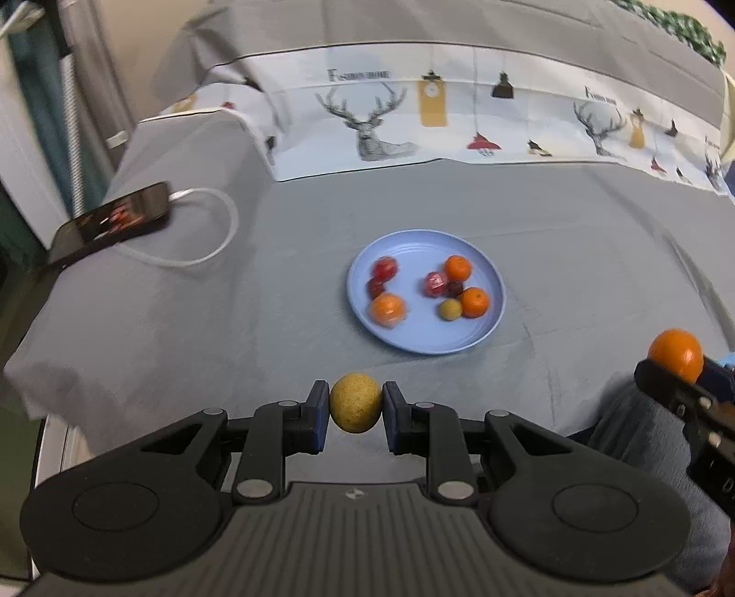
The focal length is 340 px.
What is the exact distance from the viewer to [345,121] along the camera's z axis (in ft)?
2.114

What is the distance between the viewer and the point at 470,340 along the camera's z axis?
38.7 centimetres

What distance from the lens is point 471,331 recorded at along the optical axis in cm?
39.7

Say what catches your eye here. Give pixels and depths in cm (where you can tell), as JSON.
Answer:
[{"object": "blue plate", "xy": [494, 316], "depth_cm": 39.6}, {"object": "white cable", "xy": [219, 250]}, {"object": "phone", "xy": [120, 215], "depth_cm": 29.8}, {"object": "yellow-brown fruit", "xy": [356, 403], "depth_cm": 12.5}, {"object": "grey bed sheet", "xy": [574, 238], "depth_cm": 49.3}]

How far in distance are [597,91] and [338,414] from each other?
946 millimetres

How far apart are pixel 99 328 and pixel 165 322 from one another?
65mm

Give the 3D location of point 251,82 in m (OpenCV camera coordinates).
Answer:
(-0.216, -0.452, 0.561)

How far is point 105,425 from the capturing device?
207mm

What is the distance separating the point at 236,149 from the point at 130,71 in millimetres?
689

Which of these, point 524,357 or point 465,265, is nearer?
point 524,357

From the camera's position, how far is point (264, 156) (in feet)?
1.827

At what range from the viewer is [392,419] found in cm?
10.4

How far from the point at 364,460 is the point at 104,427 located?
24.8 centimetres

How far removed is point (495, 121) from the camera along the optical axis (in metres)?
0.656

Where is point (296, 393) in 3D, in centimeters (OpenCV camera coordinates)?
(-6.8, 9.6, 36.4)

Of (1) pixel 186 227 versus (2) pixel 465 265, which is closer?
(1) pixel 186 227

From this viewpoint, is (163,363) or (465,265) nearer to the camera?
(163,363)

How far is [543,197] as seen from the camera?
1.825ft
